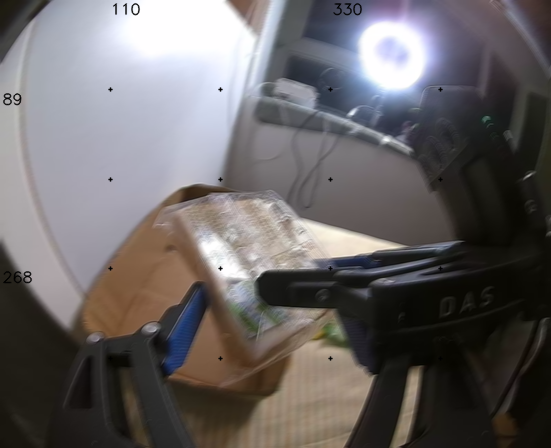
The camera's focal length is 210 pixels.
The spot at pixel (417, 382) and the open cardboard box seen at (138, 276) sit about 0.376 m from each other.
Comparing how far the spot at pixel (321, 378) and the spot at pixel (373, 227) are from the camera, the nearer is the spot at pixel (321, 378).
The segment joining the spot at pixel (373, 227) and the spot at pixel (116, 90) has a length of 0.843 m.
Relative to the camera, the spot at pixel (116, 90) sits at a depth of 0.114 m.
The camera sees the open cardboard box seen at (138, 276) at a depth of 0.199 m.
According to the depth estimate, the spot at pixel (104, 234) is 0.162 m from the camera.
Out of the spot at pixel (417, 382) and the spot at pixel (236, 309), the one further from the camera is the spot at pixel (417, 382).
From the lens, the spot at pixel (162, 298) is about 0.209 m away.
